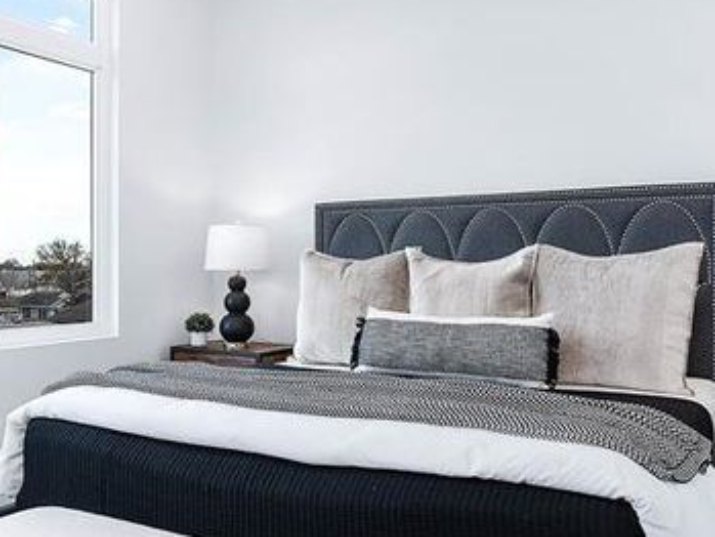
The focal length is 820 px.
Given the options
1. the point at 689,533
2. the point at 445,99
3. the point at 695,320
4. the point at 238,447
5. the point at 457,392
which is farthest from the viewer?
the point at 445,99

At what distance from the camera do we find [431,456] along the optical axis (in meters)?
1.84

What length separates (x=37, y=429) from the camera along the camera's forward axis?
2.49m

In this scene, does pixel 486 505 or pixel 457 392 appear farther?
pixel 457 392

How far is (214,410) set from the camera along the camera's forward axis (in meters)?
2.19

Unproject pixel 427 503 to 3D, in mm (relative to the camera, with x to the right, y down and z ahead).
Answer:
(147, 512, 1803)

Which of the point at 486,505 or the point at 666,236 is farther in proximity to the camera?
the point at 666,236

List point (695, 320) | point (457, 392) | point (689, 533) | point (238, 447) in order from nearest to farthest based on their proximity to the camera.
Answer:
point (689, 533), point (238, 447), point (457, 392), point (695, 320)

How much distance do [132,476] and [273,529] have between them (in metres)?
0.50

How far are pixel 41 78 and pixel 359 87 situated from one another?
167 centimetres

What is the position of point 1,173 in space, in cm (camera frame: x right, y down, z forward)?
(-171, -45, 384)

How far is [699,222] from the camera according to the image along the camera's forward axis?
358 cm

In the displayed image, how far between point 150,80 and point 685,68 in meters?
2.73

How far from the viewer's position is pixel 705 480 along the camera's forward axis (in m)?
1.94

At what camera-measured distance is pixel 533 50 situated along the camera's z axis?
4.06m

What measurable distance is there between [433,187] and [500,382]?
5.13 feet

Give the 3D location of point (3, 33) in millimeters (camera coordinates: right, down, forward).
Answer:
(-1663, -1094, 3759)

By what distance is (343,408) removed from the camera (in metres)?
2.11

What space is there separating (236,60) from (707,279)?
292cm

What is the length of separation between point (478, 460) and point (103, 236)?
307 centimetres

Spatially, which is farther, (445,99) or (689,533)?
(445,99)

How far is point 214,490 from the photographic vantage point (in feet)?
6.81

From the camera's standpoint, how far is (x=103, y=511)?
2.30m
